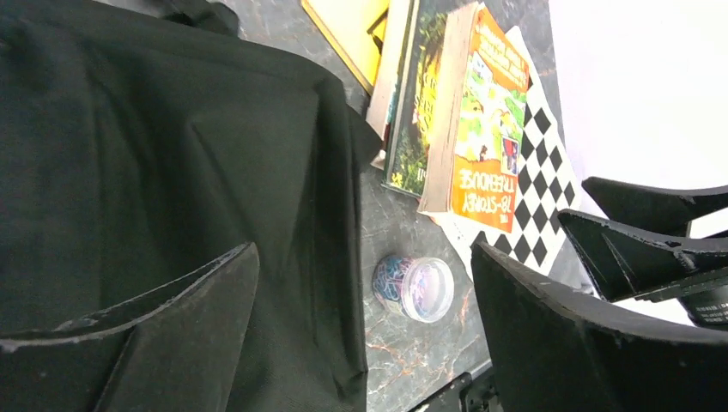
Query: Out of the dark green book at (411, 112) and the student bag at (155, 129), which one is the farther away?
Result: the dark green book
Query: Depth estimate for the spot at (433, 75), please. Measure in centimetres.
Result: 34.2 cm
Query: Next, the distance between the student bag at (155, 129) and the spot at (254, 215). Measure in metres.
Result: 0.067 m
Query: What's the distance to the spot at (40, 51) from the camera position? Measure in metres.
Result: 0.166 m
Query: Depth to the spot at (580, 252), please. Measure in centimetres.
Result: 30.5 cm
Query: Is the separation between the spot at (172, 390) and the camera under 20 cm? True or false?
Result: true
